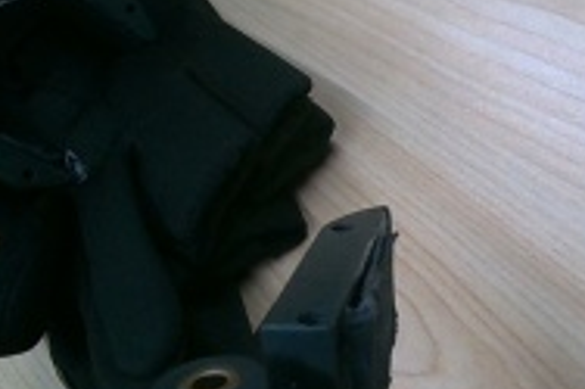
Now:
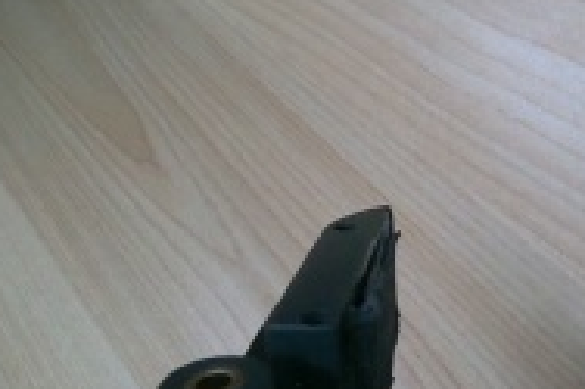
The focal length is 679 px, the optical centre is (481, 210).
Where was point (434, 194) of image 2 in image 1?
[450, 143]
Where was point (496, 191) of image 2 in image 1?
[507, 136]
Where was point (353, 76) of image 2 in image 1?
[366, 47]
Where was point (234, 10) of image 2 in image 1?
out of view
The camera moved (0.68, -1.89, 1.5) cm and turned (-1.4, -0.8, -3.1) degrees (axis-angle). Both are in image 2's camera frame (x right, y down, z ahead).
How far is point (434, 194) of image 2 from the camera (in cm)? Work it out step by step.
Same point in image 1: (450, 143)
Lens distortion: small
Without the rotation = (450, 143) rotated by (1.4, 0.8, 3.1) degrees = (464, 125)
Parallax in y = 125 − 194 = -69 px
Pixels from centre = 125 − 210 = -85 px
Depth = (focal length × move down − pixels from centre × move ahead) ÷ parallax = (679 × (-1.89) − (-85) × 1.5) ÷ (-69) = (-1283.31 − (-127.5)) ÷ (-69) = -1155.81 ÷ (-69) = 16.8 cm
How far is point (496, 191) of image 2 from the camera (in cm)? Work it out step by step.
Same point in image 1: (507, 136)
Lens distortion: small
Without the rotation = (507, 136) rotated by (1.4, 0.8, 3.1) degrees = (521, 121)
Parallax in y = 121 − 191 = -70 px
Pixels from centre = 121 − 210 = -89 px
Depth = (focal length × move down − pixels from centre × move ahead) ÷ parallax = (679 × (-1.89) − (-89) × 1.5) ÷ (-70) = (-1283.31 − (-133.5)) ÷ (-70) = -1149.81 ÷ (-70) = 16.4 cm
